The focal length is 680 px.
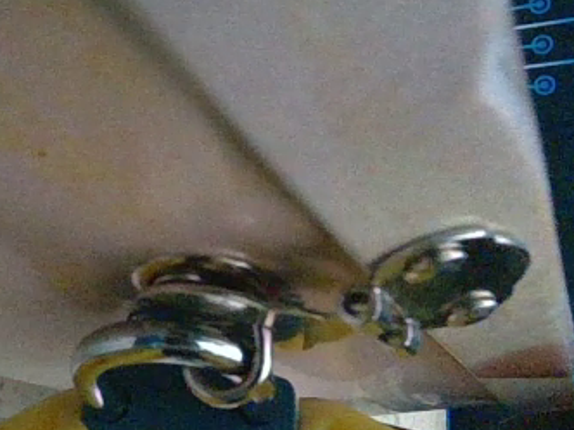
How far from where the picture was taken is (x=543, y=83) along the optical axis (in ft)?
2.091

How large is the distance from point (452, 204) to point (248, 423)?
0.035 m

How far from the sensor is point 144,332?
6.5 centimetres

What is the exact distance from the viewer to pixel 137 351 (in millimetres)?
65

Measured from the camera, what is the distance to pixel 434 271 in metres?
0.068

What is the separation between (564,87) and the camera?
2.069 ft

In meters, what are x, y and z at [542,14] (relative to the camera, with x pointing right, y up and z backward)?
(0.228, 0.182, -0.635)

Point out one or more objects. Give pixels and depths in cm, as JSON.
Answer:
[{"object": "silvery shackle", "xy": [159, 347], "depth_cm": 6.5}, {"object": "riveted hasp plate", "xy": [450, 273], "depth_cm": 6.9}, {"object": "padlock", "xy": [189, 417], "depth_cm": 7.6}]

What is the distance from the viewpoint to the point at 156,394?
0.077 meters

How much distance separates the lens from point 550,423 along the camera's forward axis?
15.5cm

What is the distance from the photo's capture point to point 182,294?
66mm

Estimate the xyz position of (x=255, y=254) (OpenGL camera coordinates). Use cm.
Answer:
(-0.3, -0.4, -6.7)
